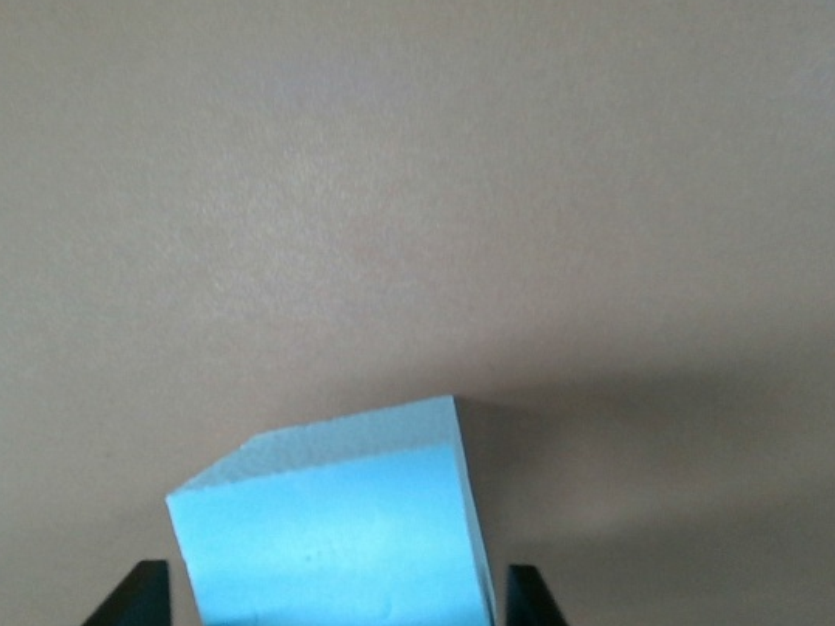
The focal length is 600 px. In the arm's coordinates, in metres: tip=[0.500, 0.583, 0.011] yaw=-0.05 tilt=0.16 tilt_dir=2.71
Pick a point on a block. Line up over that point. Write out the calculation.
Block: at (341, 575)
Where the gripper would land: (343, 578)
Offset right in the image ≈ 0.009 m
Offset up in the image ≈ 0.020 m
Image right, in the arm's axes = (cos(yaw), sin(yaw)) = (cos(-0.05), sin(-0.05)) = (0.999, -0.050)
Image up, in the arm's axes = (-sin(yaw), cos(yaw)) = (0.050, 0.999)
Move = offset right * image right + offset up * image up = 0.009 * (0.999, -0.050) + 0.020 * (0.050, 0.999) = (0.010, 0.020) m
New position = tip + move = (0.500, 0.583) + (0.010, 0.020) = (0.510, 0.603) m
Distance to move = sqrt(0.010^2 + 0.020^2) = 0.022 m
Already lined up (within 0.02 m)? 0.022 >= 0.02, so no
